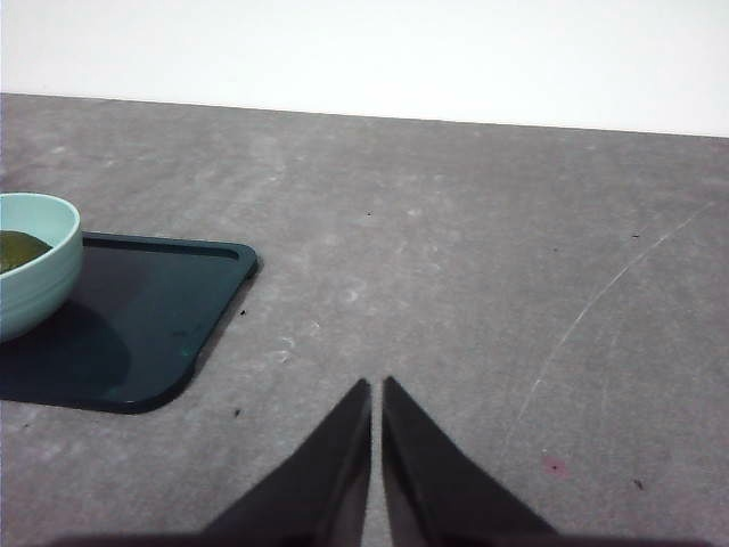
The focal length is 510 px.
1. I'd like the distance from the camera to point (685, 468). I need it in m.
Approx. 0.243 m
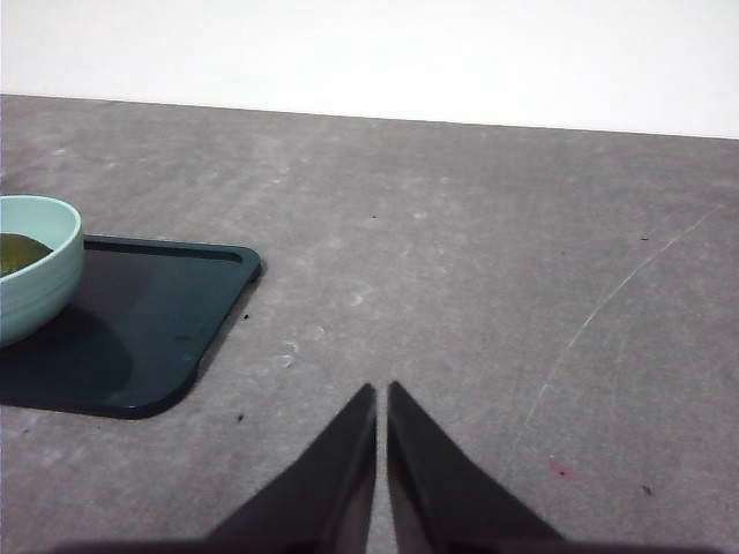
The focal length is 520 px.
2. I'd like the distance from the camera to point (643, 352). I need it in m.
Approx. 0.314 m
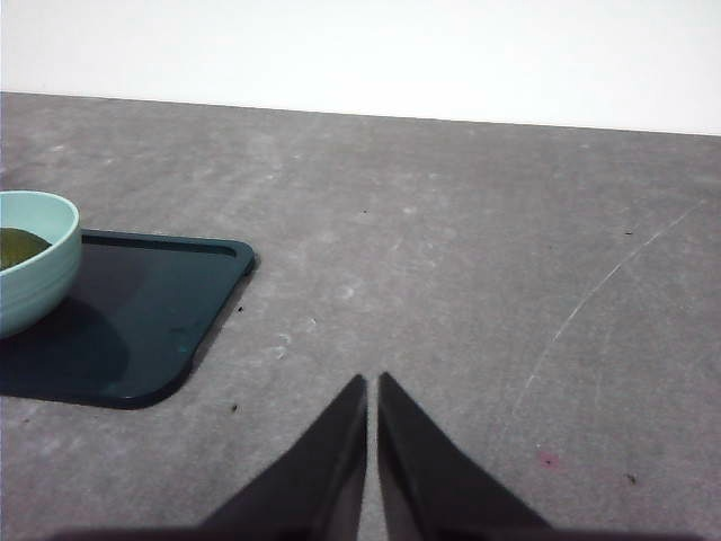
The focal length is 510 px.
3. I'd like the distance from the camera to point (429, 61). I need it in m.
Approx. 0.655 m
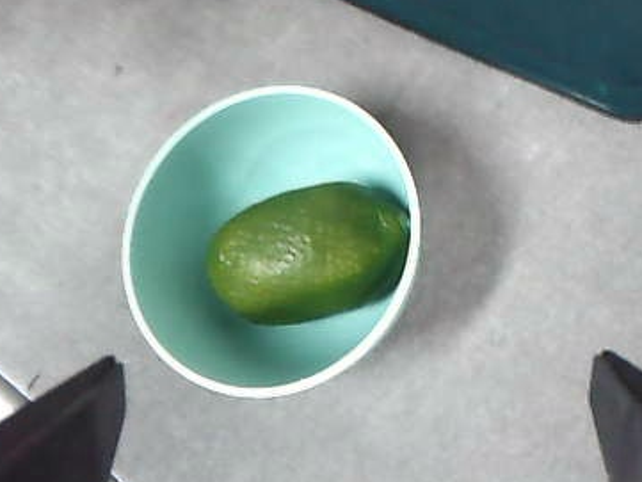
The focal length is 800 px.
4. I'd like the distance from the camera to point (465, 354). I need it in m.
Approx. 0.325 m
